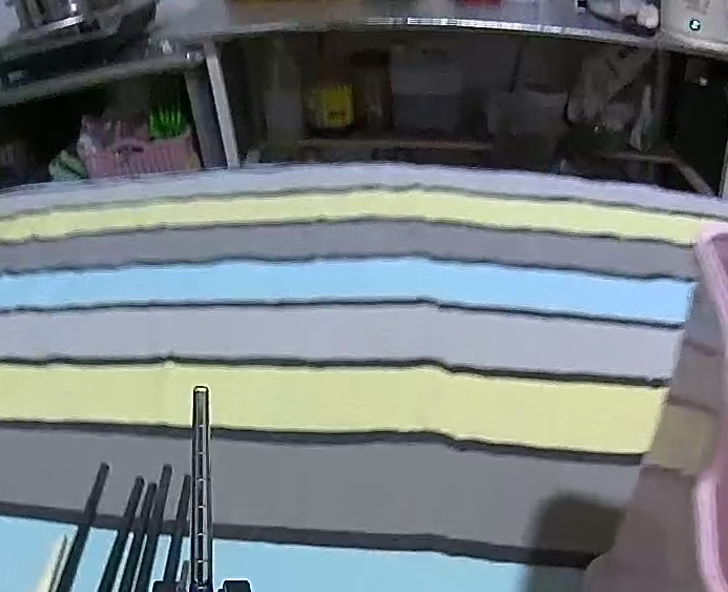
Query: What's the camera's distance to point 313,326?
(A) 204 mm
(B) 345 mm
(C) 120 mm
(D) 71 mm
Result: (B) 345 mm
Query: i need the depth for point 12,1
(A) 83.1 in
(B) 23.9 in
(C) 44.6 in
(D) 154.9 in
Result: (C) 44.6 in
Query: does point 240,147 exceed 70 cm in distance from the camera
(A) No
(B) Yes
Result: (B) Yes
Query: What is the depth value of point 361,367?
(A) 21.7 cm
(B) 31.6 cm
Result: (B) 31.6 cm
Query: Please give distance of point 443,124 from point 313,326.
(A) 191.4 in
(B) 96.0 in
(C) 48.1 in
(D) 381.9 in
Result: (C) 48.1 in
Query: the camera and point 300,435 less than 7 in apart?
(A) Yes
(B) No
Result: (B) No
